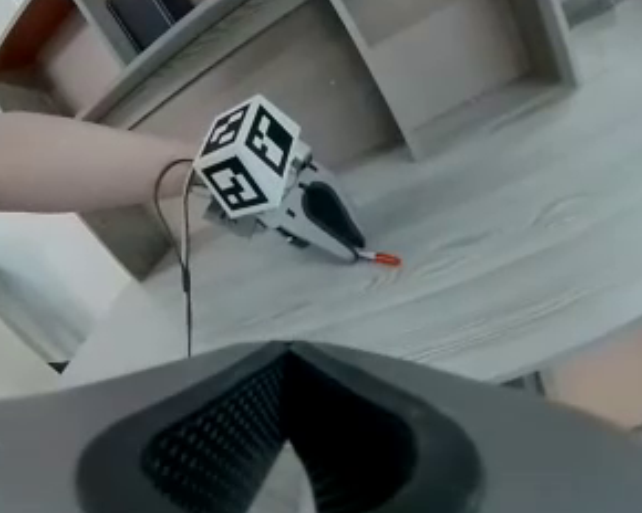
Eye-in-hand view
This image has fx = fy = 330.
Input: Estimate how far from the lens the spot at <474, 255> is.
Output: 30.3 centimetres
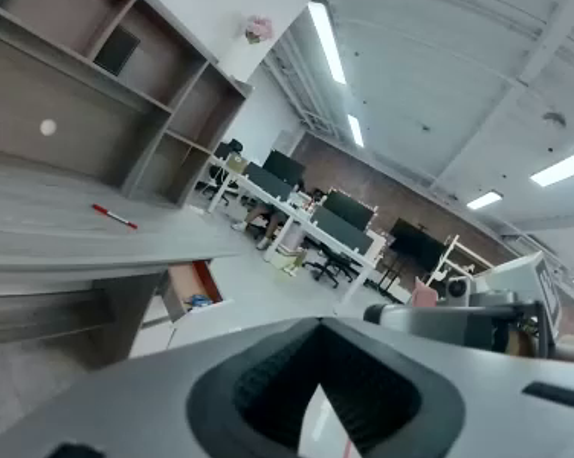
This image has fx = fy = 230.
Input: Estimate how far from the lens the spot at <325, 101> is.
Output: 405.8 centimetres
